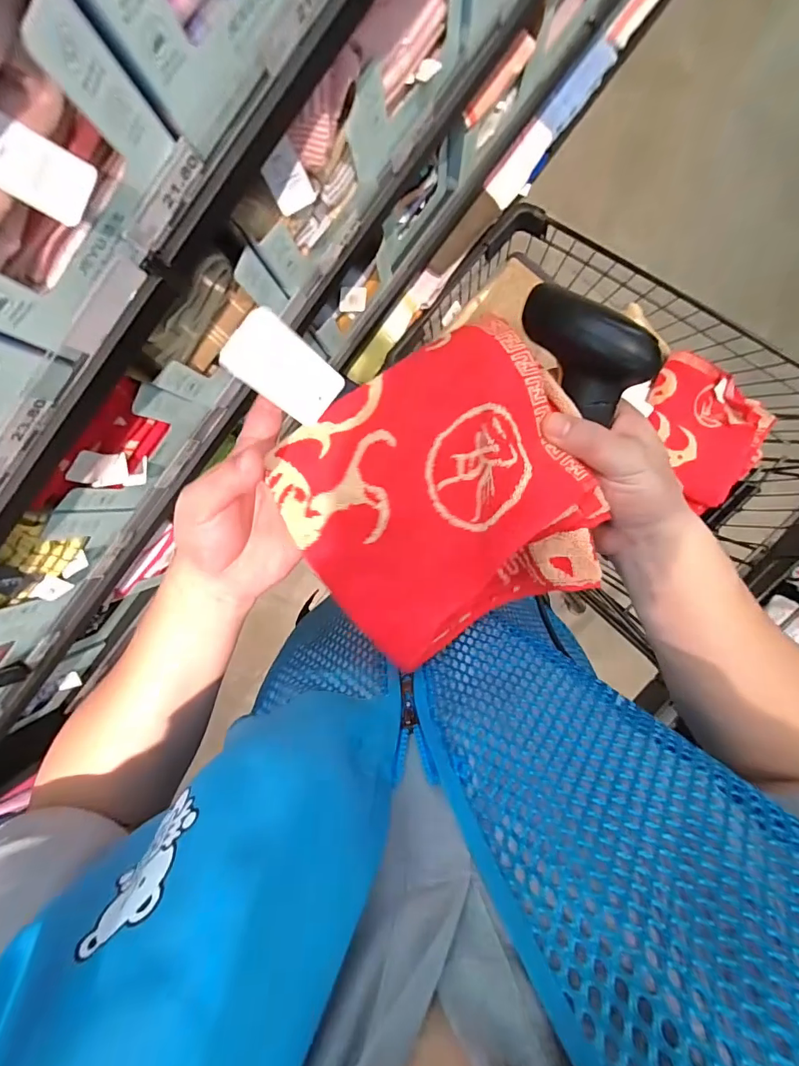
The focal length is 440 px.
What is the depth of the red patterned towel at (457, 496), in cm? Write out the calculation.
Edges: (303, 556), (576, 413)
Real size ≈ 19.9 cm
Apparent size = √((576 - 303)² + (556 - 413)²) = 308 px
Distance from the camera = focal length · real size / apparent size = 440 · 19.9 / 308 = 28.4 cm
